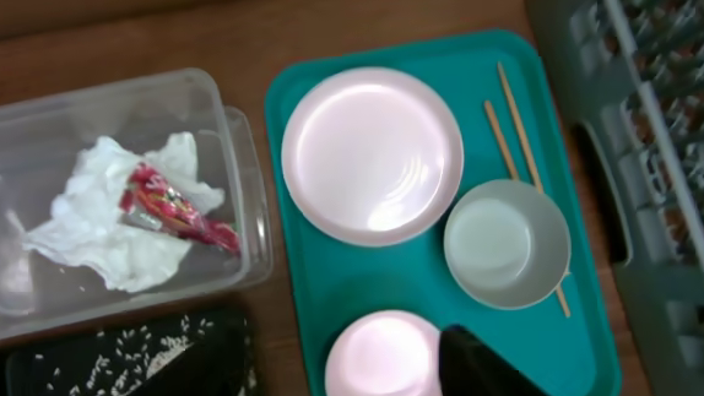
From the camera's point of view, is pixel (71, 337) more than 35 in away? No.
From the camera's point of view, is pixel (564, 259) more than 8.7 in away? Yes.
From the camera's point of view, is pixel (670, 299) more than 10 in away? Yes.
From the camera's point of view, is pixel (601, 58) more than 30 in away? No.
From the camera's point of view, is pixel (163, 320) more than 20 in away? No.
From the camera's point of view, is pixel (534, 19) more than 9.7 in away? Yes.
